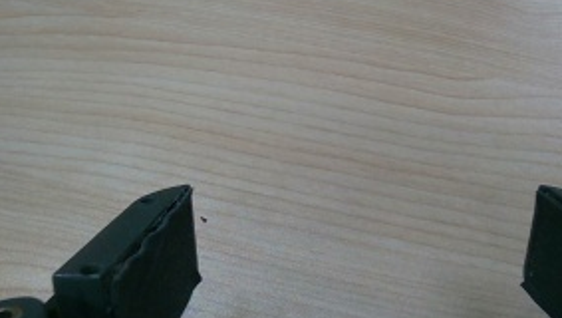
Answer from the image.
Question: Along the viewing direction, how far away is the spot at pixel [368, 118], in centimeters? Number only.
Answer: 15.0

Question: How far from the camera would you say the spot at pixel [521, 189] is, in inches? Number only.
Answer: 4.9

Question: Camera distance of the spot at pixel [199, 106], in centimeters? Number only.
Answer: 16.3

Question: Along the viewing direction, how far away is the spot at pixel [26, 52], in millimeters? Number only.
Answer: 194

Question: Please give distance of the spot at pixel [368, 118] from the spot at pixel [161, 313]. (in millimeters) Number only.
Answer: 97

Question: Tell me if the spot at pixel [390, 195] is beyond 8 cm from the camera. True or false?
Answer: True.

